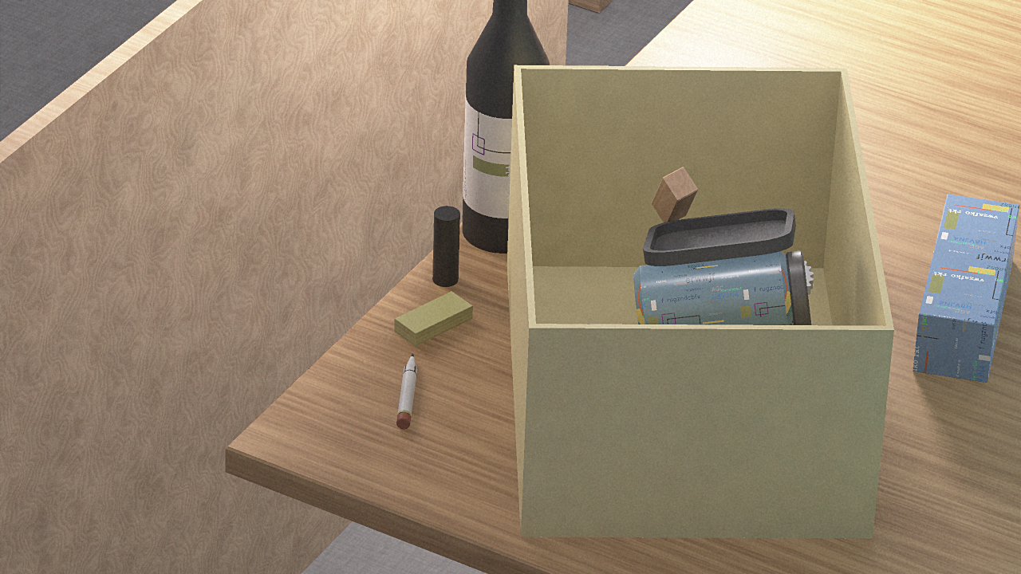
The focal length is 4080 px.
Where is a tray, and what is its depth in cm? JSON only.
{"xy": [719, 237], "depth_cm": 353.2}
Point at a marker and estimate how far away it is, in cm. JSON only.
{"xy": [407, 394], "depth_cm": 360.4}
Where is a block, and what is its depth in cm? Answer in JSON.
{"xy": [675, 195], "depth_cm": 353.7}
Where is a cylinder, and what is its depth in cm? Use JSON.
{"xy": [446, 246], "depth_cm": 373.2}
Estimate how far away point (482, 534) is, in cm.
346.6
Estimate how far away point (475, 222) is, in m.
3.796
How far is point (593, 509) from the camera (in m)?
3.450
